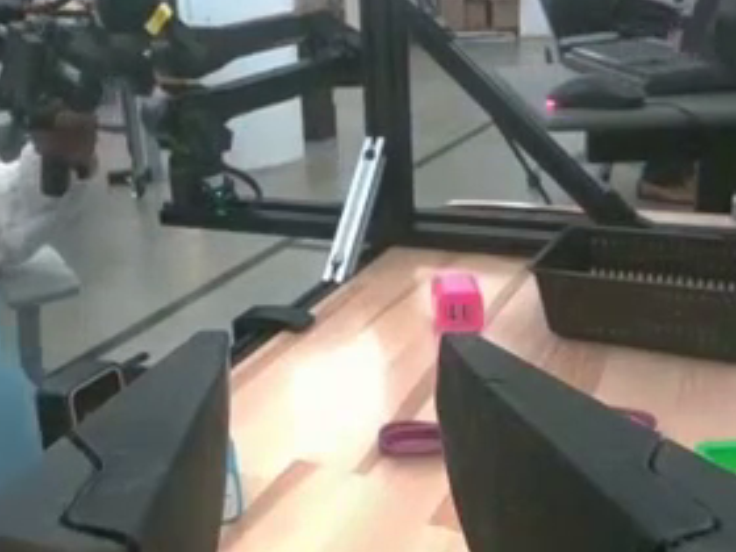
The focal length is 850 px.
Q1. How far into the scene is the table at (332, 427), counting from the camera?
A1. 20.6 in

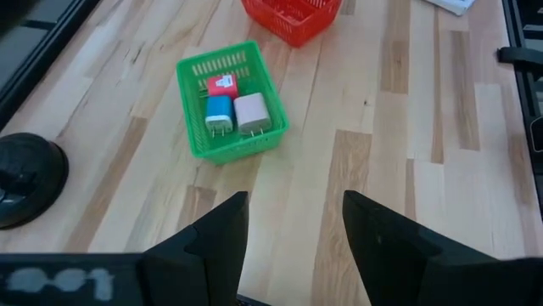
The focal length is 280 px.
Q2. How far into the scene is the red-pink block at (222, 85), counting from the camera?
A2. 14.8 in

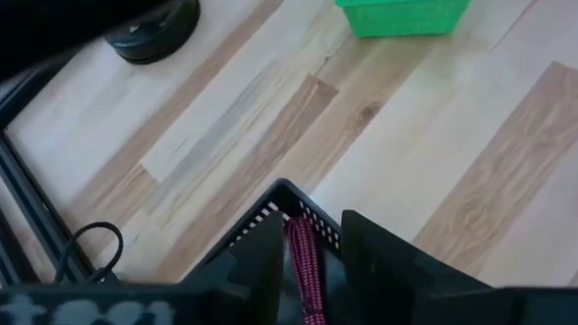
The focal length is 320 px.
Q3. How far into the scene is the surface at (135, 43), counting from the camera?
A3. 14.9 in

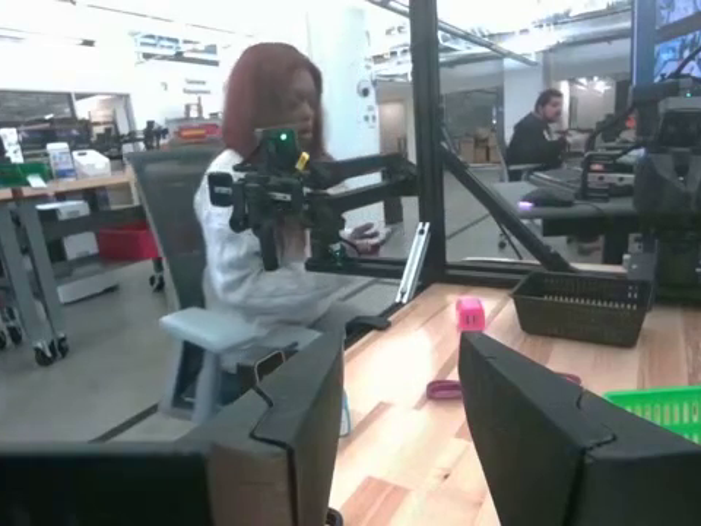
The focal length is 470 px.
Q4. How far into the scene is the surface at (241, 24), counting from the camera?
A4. 183.4 in

